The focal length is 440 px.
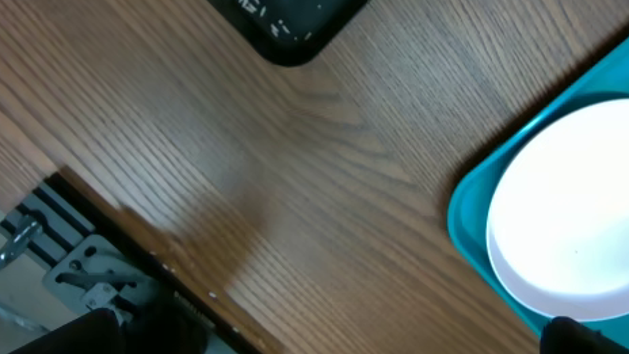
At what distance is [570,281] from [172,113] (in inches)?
13.88

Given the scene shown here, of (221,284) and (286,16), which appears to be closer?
(286,16)

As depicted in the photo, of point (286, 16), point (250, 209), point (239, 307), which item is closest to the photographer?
point (286, 16)

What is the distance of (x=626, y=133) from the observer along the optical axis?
0.322 meters

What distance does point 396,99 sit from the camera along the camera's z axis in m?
0.326

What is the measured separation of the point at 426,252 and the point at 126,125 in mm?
258

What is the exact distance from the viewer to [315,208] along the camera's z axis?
1.168ft

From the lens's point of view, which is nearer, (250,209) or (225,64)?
(225,64)

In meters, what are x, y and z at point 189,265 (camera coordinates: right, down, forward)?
(-0.105, 0.074, 0.375)

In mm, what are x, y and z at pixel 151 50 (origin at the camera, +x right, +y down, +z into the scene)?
(-116, -90, 319)

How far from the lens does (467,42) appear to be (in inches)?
12.25

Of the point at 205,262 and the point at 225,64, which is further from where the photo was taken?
the point at 205,262

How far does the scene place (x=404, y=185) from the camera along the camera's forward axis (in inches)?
13.68

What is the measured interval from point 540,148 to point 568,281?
126 millimetres

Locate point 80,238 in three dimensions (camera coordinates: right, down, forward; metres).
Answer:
(-0.176, 0.046, 0.338)

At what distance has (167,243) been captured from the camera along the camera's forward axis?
1.212ft

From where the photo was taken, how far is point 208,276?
1.242ft

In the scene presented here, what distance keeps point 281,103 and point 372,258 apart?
5.85 inches

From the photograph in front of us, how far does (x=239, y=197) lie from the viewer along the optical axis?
35.4 centimetres

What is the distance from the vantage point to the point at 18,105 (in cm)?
33.4

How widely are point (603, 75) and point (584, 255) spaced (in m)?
0.148

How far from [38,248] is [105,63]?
154 mm

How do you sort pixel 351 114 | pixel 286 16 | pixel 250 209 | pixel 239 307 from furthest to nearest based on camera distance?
1. pixel 239 307
2. pixel 250 209
3. pixel 351 114
4. pixel 286 16
